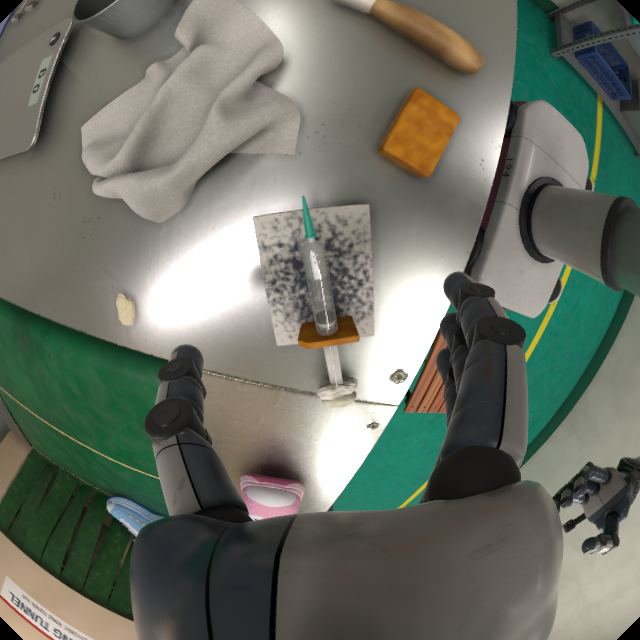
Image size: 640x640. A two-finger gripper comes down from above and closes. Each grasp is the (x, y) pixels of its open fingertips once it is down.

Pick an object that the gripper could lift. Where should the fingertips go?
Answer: [[378, 113], [449, 157]]

